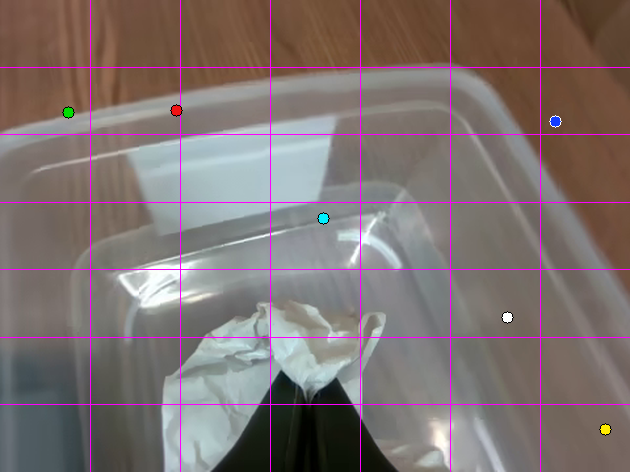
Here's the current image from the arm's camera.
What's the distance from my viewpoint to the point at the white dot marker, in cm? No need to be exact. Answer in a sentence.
It's 19 cm away.
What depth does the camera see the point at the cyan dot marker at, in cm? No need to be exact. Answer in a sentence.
The camera is 24 cm from the point at the cyan dot marker.
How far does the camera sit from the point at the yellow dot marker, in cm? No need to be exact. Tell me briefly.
15 cm, roughly.
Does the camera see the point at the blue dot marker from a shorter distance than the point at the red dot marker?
Nope.
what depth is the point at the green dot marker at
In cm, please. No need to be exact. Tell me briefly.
Roughly 26 cm.
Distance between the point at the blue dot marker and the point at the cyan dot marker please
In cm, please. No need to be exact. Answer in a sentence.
They're about 21 cm apart.
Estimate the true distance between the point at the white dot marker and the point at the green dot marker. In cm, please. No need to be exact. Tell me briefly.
About 27 cm, straight-line.
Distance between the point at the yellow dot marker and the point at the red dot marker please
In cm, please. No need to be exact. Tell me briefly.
Just about 19 cm.
